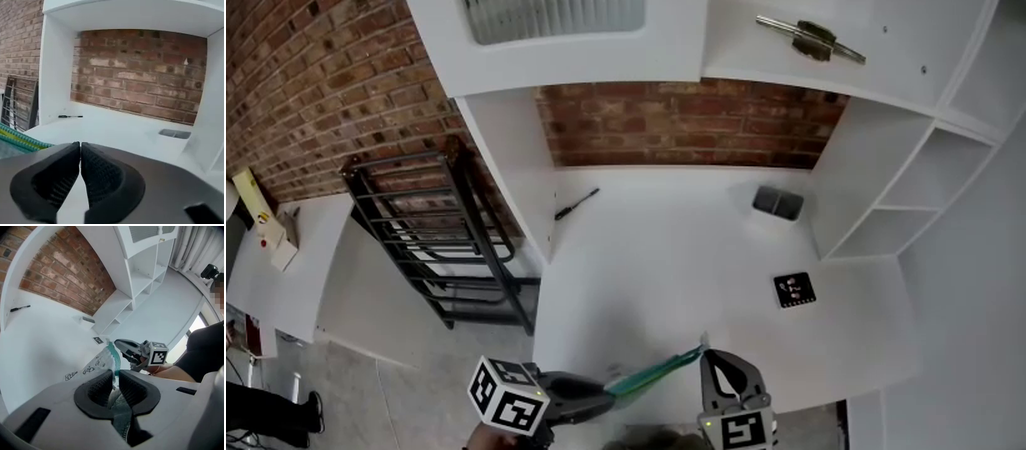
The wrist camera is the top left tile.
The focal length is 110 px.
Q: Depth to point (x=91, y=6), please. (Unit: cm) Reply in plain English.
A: Looking through the camera, point (x=91, y=6) is about 27.0 centimetres away.
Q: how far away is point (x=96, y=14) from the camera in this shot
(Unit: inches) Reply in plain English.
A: The distance between the lens and point (x=96, y=14) is 12.7 inches.
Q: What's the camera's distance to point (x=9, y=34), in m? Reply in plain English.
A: Seen from the camera, point (x=9, y=34) lies at a depth of 0.636 metres.
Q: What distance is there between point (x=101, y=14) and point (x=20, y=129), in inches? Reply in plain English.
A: A straight line from point (x=101, y=14) to point (x=20, y=129) would be 49.4 inches long.
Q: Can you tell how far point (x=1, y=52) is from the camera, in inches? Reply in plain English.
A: In this image, the depth of point (x=1, y=52) is roughly 28.6 inches.
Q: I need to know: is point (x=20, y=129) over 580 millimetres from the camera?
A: yes
